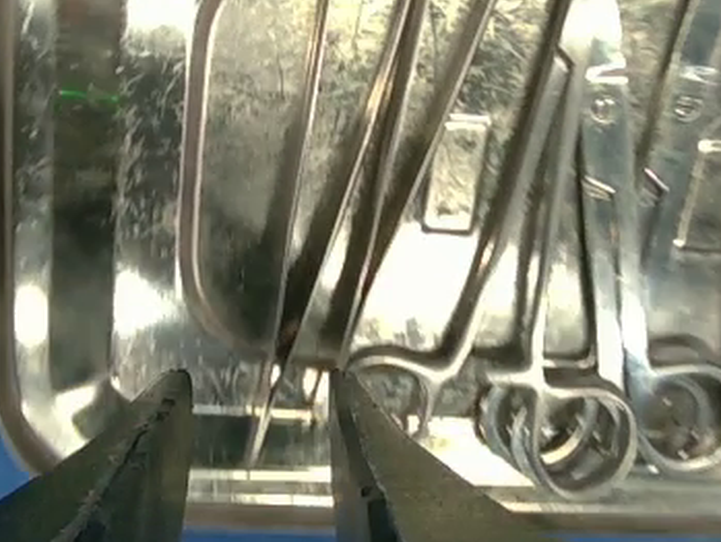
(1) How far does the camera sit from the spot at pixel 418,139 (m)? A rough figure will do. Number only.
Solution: 0.17
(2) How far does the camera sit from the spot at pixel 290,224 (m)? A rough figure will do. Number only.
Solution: 0.17
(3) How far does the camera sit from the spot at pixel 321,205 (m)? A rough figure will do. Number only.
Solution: 0.17
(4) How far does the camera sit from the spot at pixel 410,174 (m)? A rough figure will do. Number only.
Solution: 0.17
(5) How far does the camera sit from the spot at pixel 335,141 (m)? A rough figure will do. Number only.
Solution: 0.17
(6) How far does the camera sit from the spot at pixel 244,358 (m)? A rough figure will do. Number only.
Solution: 0.18
